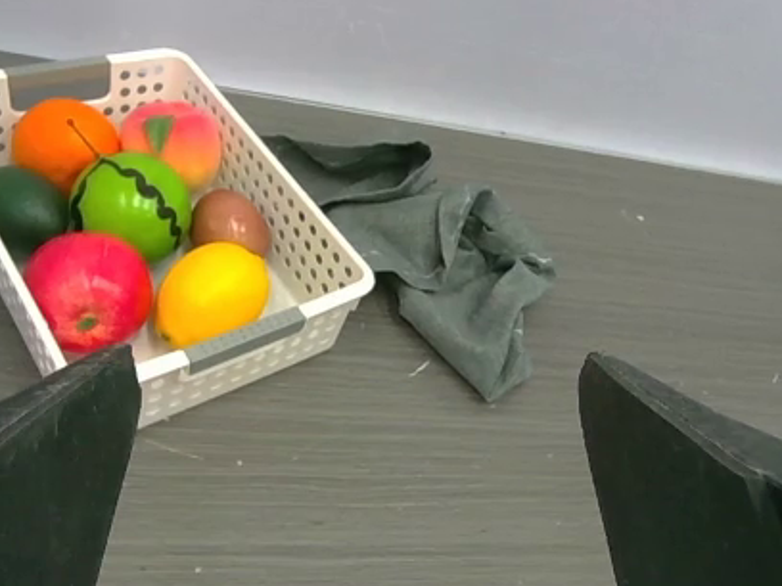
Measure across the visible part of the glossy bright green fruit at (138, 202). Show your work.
Actual size ≈ 7.8 cm
Endpoints: (80, 177), (188, 225)
Size in pixels = √((188 − 80)² + (225 − 177)²) = 118 px
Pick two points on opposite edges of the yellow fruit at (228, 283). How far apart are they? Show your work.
Actual size ≈ 7.9 cm
Endpoints: (156, 309), (268, 270)
Size in pixels = √((268 − 156)² + (309 − 270)²) = 119 px
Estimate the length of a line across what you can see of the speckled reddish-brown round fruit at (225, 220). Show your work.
Actual size ≈ 5.3 cm
Endpoints: (195, 215), (267, 227)
Size in pixels = √((267 − 195)² + (227 − 215)²) = 73 px
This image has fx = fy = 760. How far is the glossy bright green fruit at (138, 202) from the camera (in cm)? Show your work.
Depth = focal length × actual size / size in pixels = 760 × 7.8 / 118 = 50.2 cm
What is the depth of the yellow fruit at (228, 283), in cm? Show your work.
Depth = focal length × actual size / size in pixels = 760 × 7.9 / 119 = 50.5 cm
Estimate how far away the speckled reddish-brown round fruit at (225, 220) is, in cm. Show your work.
Depth = focal length × actual size / size in pixels = 760 × 5.3 / 73 = 55.2 cm
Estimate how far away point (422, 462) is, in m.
0.513
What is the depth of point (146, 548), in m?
0.426
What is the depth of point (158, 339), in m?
0.517
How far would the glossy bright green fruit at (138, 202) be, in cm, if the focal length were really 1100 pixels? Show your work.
Depth = focal length × actual size / size in pixels = 1100 × 7.8 / 118 = 72.7 cm
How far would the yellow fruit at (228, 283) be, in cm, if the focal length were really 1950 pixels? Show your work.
Depth = focal length × actual size / size in pixels = 1950 × 7.9 / 119 = 129.5 cm
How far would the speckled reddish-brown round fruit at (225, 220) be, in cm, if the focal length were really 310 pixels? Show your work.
Depth = focal length × actual size / size in pixels = 310 × 5.3 / 73 = 22.5 cm
